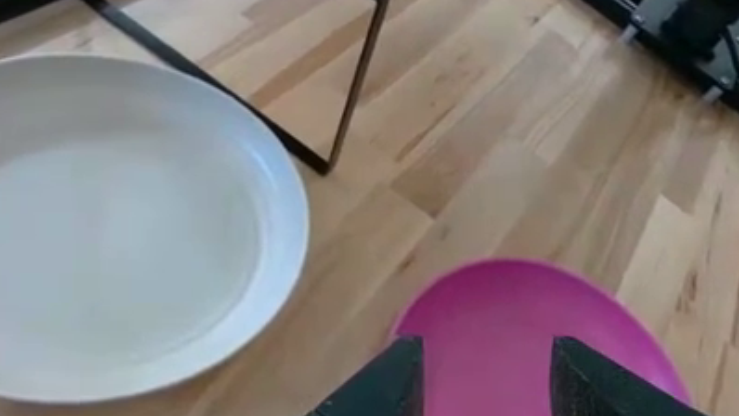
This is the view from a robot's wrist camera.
Of the two, pixel (669, 216) and pixel (647, 99), the one nearest the camera is pixel (669, 216).
Pixel (281, 357) is at a depth of 12 in.
Of pixel (496, 36) and pixel (129, 160), the lower depth value goes to pixel (129, 160).
In this photo, of pixel (396, 0) and pixel (474, 379), the one closer to the camera is pixel (474, 379).
